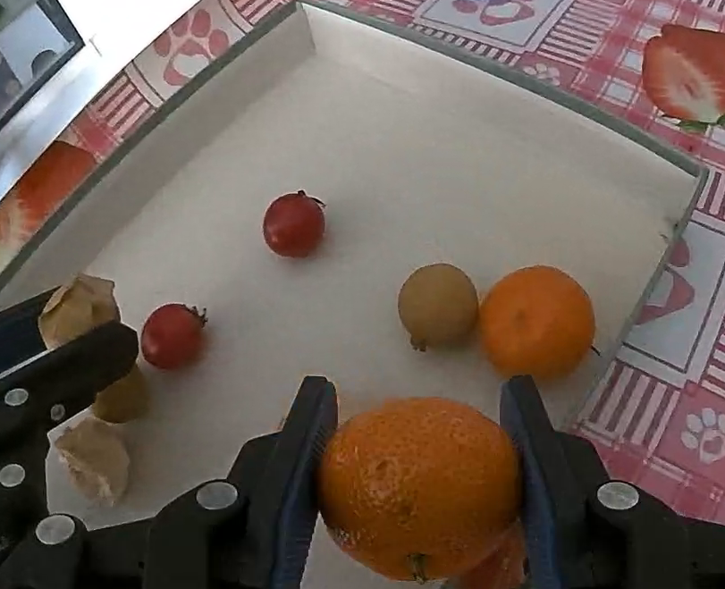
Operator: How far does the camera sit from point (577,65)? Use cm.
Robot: 23.4
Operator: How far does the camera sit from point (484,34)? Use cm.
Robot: 25.6
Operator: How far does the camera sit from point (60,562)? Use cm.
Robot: 6.2
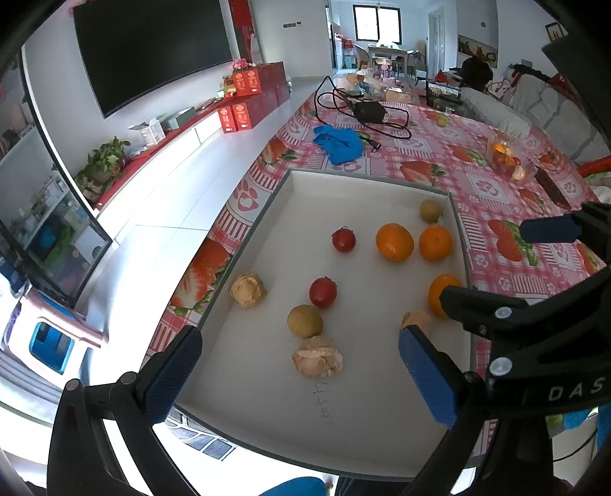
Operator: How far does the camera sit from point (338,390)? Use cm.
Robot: 15.4
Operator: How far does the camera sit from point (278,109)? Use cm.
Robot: 229.4
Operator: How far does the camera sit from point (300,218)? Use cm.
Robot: 27.4
